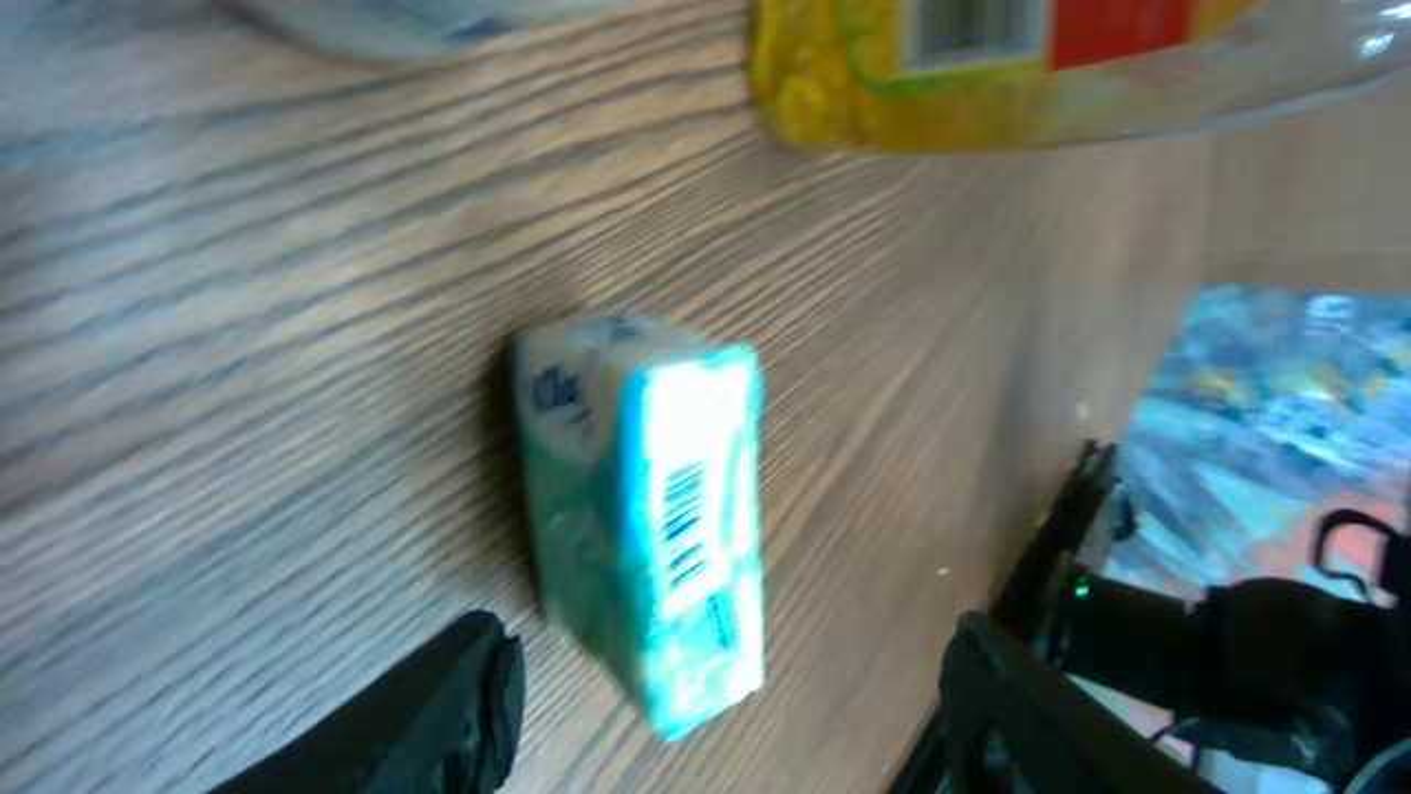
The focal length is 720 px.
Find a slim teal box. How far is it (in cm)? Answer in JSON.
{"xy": [640, 398], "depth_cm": 11.6}
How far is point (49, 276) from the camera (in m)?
0.095
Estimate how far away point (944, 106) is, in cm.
16.5
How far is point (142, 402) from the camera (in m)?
0.105
